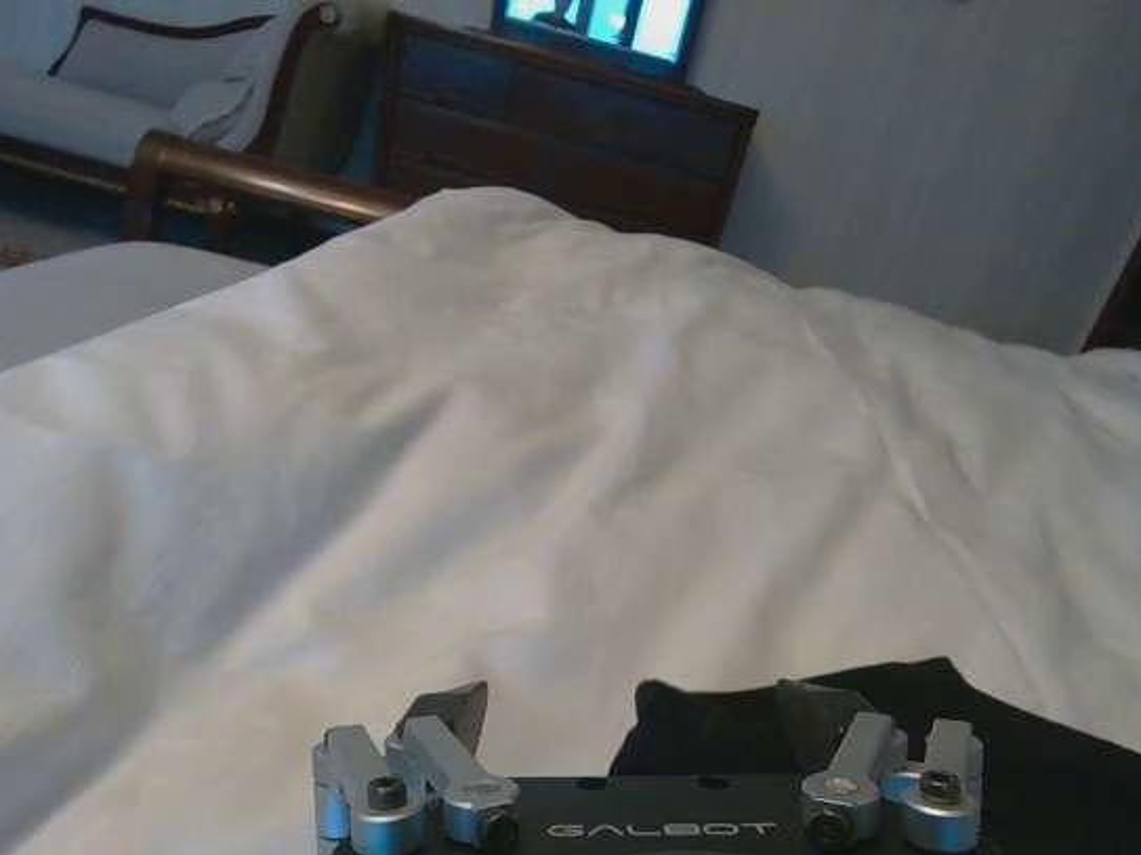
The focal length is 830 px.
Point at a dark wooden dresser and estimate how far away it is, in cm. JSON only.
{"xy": [633, 152], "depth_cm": 257.4}
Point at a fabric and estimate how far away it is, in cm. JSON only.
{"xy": [530, 450], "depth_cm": 43.4}
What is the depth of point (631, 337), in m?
0.691
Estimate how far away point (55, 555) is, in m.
0.255
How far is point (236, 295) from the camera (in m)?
0.506
